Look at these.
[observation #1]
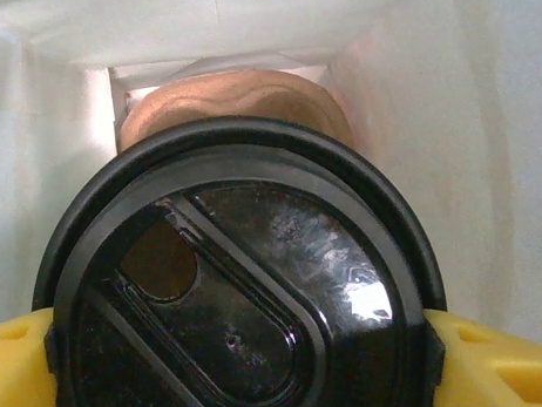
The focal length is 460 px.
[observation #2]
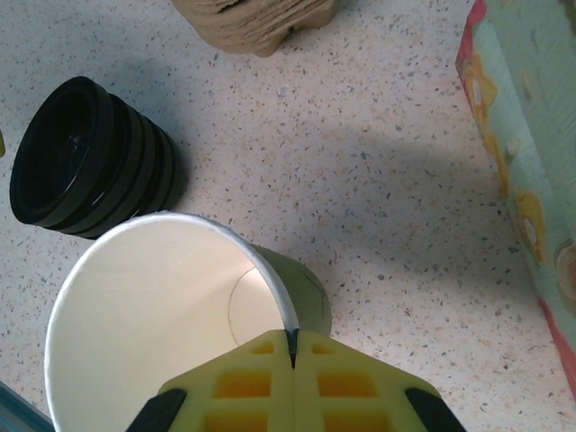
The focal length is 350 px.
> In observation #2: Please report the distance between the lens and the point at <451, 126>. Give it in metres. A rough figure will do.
0.20 meters
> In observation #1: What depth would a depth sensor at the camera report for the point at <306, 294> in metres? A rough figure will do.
0.09 meters
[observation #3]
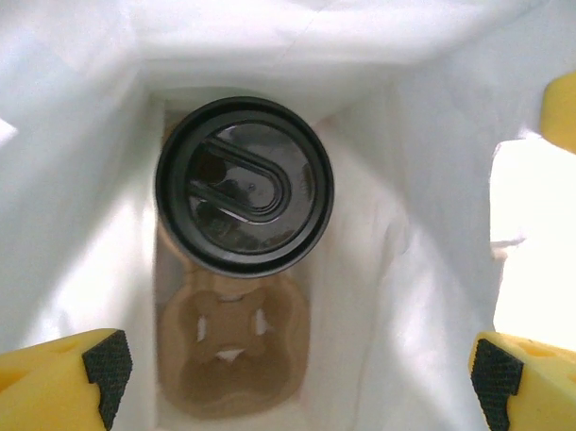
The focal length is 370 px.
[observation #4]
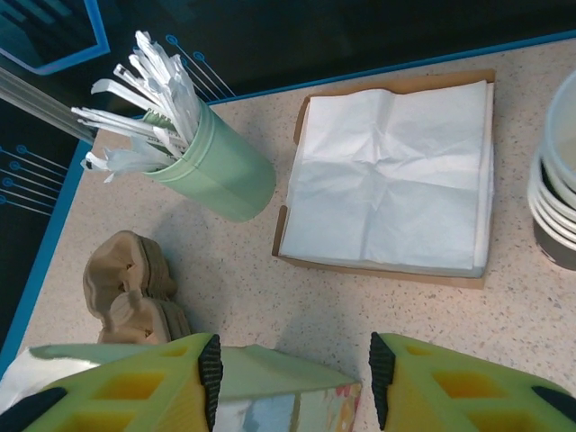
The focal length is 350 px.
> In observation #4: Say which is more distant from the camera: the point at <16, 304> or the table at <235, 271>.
the point at <16, 304>
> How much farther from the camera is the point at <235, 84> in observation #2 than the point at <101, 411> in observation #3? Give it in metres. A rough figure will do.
0.17 meters
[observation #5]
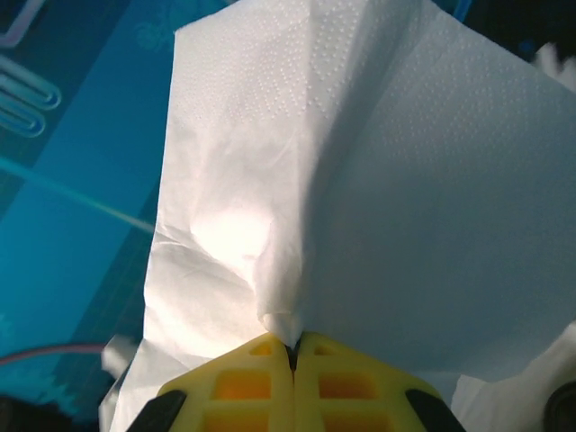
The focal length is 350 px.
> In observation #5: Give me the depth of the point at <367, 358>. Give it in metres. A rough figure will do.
0.07 meters
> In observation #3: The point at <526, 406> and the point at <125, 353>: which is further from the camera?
the point at <125, 353>
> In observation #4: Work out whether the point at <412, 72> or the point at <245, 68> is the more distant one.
the point at <245, 68>
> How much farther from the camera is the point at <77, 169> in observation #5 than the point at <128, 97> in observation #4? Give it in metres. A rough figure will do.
0.22 meters
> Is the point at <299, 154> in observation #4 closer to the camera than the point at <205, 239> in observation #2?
no
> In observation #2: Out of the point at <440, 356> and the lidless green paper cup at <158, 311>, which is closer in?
the lidless green paper cup at <158, 311>
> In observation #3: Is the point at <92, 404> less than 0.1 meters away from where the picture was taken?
yes
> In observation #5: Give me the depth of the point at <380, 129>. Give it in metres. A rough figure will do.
0.12 meters
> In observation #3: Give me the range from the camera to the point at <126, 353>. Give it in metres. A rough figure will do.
0.09 meters
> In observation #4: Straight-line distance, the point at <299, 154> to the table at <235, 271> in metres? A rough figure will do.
0.18 meters
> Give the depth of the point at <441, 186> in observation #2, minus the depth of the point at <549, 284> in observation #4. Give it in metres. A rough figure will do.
-0.11 meters
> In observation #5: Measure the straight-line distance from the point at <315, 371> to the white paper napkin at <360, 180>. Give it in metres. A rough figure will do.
0.07 meters
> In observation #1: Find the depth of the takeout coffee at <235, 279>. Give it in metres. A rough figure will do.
0.09 meters
